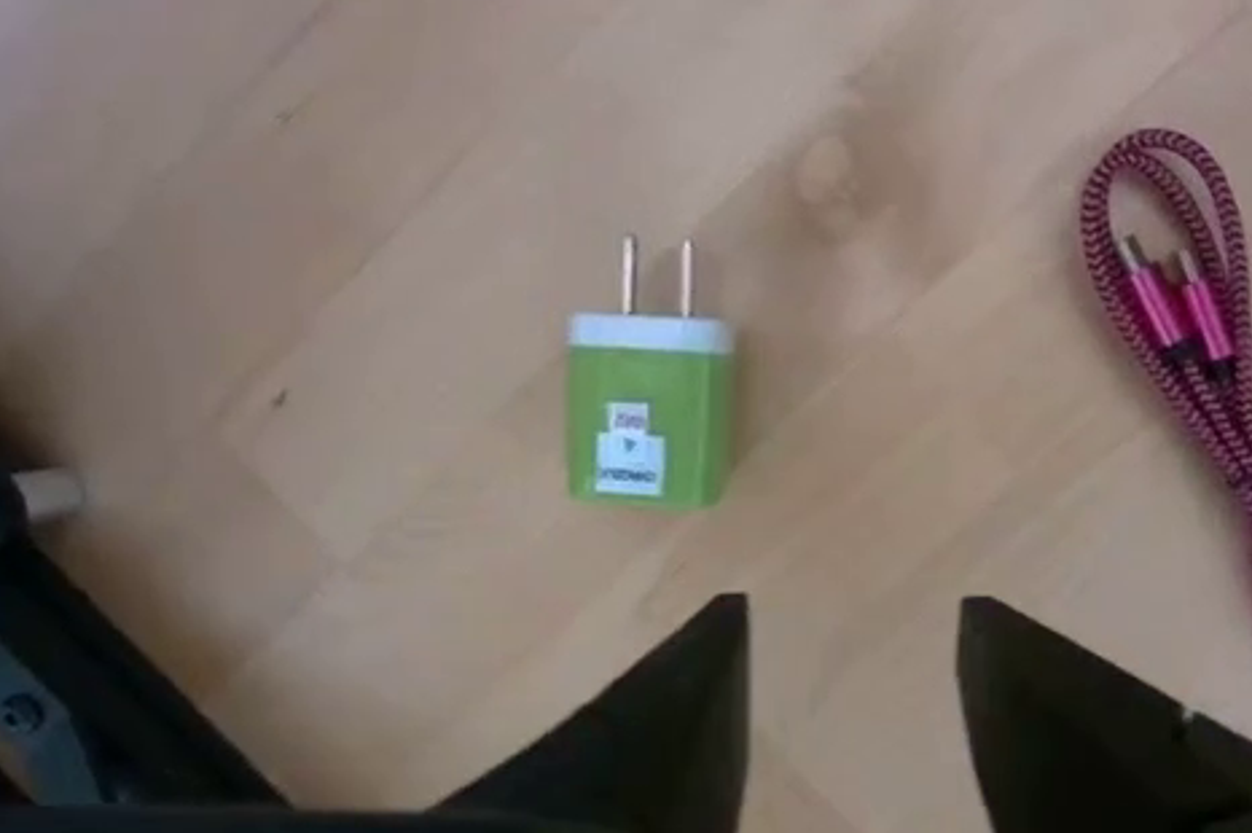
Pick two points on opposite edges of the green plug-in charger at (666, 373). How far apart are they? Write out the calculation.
Real size ≈ 3.1 cm
Edges: (567, 371), (731, 375)
Size in pixels = √((731 - 567)² + (375 - 371)²) = 164 px
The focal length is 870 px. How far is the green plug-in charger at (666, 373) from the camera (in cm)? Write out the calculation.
Depth = focal length × real size / size in pixels = 870 × 3.1 / 164 = 16.4 cm
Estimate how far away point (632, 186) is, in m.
0.191
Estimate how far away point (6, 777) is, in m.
0.196
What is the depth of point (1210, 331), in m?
0.181
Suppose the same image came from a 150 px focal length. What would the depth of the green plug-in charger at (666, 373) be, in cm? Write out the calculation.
Depth = focal length × real size / size in pixels = 150 × 3.1 / 164 = 2.8 cm
